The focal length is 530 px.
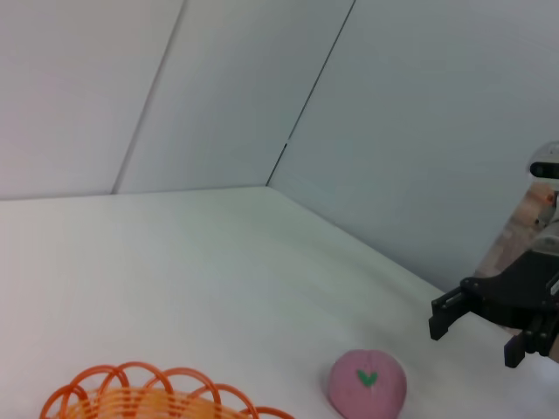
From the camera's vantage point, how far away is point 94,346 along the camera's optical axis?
0.383 m

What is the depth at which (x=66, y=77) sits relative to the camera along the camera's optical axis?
50.2 cm

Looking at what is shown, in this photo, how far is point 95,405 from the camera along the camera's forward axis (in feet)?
0.969

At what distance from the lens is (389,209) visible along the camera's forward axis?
2.965 ft

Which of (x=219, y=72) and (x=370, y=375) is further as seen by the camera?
(x=219, y=72)

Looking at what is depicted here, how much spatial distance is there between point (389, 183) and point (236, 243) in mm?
345

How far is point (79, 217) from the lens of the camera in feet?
1.804

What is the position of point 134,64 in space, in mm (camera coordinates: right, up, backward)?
(-146, 156, -564)

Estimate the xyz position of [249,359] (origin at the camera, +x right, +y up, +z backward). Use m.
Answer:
(-0.020, -0.125, -0.451)

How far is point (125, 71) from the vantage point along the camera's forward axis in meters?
0.557

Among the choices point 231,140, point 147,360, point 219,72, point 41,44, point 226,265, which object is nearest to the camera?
point 147,360

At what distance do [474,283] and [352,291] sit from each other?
24.3 cm

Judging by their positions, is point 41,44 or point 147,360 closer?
point 147,360

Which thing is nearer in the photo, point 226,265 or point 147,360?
point 147,360

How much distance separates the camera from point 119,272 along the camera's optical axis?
486 mm

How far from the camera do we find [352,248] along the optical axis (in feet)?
2.828

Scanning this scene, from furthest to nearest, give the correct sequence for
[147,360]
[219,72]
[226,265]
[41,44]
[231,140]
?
[231,140] → [219,72] → [226,265] → [41,44] → [147,360]

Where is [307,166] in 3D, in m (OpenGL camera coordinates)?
(0.062, 0.083, -0.960)

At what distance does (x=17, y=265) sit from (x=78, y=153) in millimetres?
170

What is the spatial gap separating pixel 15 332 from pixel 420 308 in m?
0.543

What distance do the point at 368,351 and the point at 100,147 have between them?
35.4 centimetres

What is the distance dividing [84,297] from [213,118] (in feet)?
1.209

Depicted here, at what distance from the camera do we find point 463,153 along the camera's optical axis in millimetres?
839
